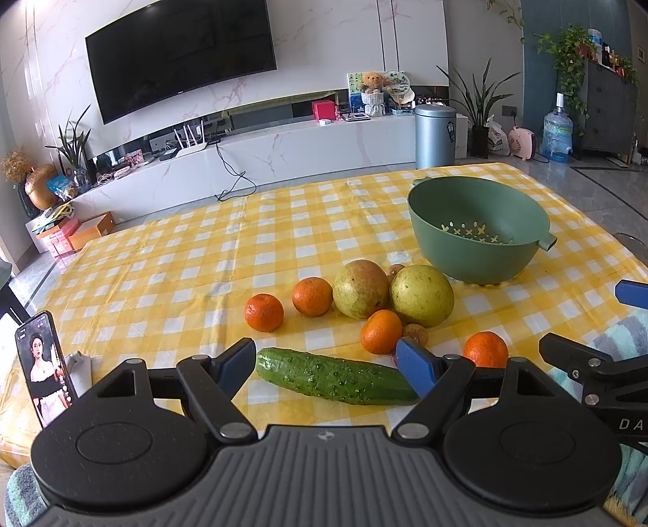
closest to cam between the point at (424, 135) and the point at (382, 290)? -> the point at (382, 290)
nearer the camera? the point at (372, 342) or the point at (212, 336) -> the point at (372, 342)
What depth would a depth sensor at the camera report for the point at (540, 174)? Roughly is fine. Spell it out. -> one hundred sixty-two centimetres
